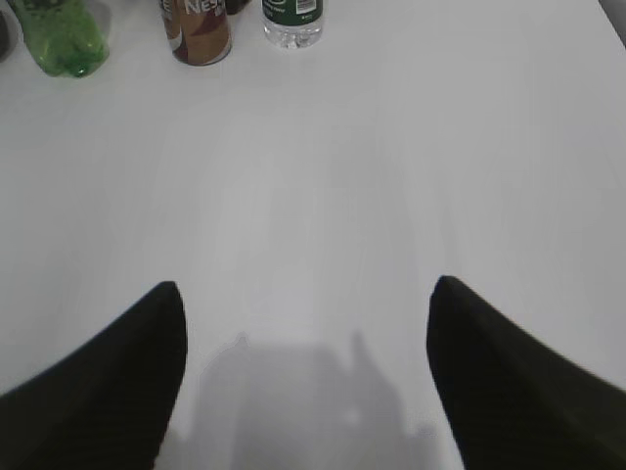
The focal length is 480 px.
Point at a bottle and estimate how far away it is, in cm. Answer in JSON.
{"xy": [291, 20], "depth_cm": 38.5}
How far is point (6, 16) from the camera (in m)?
0.424
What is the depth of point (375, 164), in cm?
33.6
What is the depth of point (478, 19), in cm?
43.0
